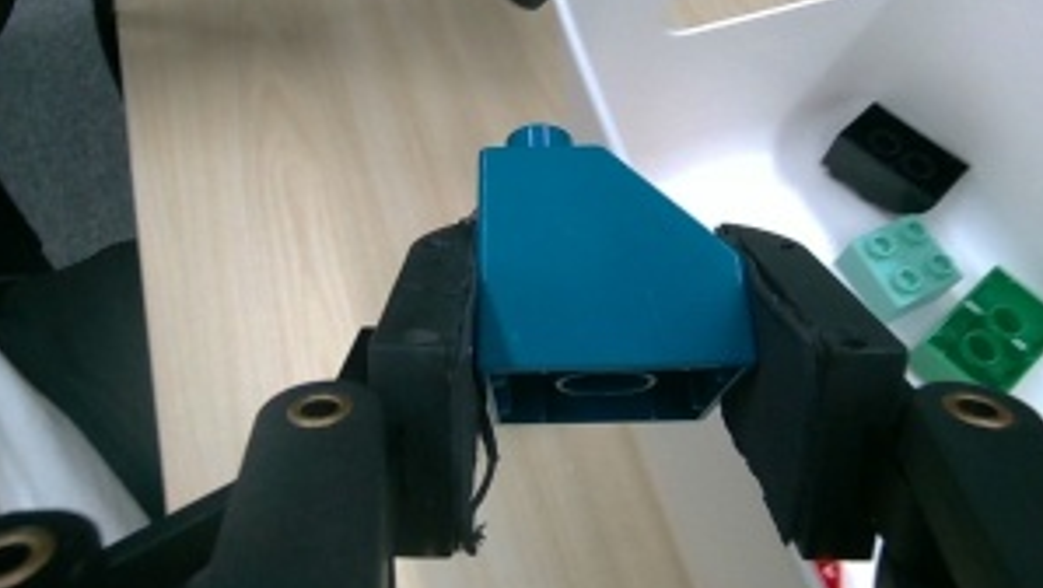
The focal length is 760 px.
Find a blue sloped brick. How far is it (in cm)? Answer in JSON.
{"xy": [600, 285], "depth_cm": 9.5}
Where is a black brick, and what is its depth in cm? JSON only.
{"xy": [894, 159], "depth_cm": 31.0}
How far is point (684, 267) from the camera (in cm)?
9.7
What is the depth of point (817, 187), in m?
0.332
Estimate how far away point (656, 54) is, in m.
0.270
